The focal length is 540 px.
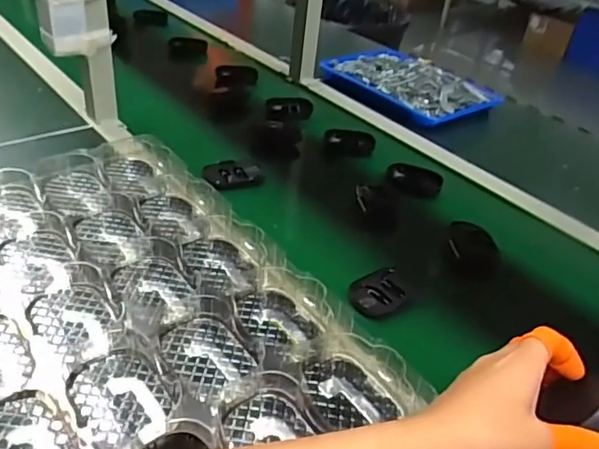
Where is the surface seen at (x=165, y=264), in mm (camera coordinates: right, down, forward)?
(-131, 39, 530)

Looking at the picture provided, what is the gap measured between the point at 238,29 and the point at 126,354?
1624mm

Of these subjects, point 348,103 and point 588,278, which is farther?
point 348,103

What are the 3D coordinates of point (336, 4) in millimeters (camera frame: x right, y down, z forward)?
(173, -1029, 2548)

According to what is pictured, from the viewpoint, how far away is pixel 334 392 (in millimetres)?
447

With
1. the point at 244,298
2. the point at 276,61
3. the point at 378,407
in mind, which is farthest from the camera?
the point at 276,61

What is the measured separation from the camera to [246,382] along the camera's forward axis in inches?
16.91

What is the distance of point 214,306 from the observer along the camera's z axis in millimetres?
488

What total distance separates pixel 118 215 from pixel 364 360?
31.6 centimetres

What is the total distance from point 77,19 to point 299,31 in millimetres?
473

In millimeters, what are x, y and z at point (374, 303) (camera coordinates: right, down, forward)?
(84, 88, 607)

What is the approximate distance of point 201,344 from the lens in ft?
1.505

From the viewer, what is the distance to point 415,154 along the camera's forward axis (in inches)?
42.47

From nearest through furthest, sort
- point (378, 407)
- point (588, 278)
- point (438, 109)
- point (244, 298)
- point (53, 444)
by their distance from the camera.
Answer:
point (53, 444) → point (378, 407) → point (244, 298) → point (588, 278) → point (438, 109)

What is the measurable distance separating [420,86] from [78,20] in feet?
2.110

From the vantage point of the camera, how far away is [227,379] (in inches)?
16.98

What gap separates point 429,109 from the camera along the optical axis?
105.3 cm

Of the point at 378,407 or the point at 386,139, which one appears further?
the point at 386,139

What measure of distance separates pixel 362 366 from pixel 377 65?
863 millimetres

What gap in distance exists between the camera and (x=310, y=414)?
410 millimetres

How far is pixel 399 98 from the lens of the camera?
108.9 centimetres

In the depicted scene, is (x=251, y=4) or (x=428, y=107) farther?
(x=251, y=4)
